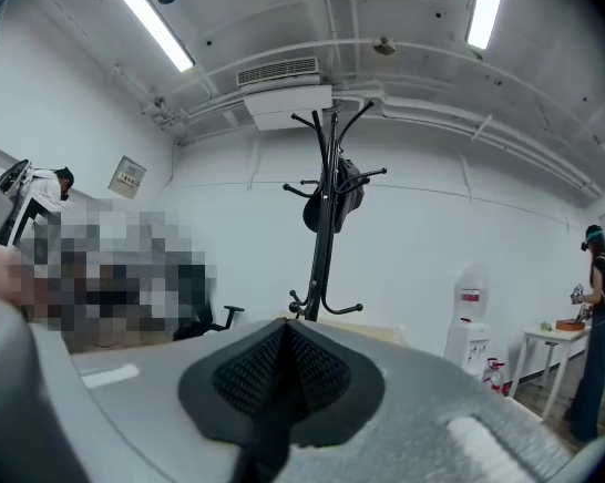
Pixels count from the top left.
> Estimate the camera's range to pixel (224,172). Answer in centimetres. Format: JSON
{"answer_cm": 200.8}
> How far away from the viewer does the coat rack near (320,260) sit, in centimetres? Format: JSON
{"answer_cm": 43.8}
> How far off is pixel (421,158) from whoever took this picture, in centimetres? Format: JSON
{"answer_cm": 158.2}
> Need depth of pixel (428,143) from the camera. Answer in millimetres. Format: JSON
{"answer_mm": 1600}
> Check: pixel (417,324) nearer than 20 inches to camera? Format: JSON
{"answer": false}
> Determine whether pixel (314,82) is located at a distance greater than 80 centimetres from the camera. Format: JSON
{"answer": true}
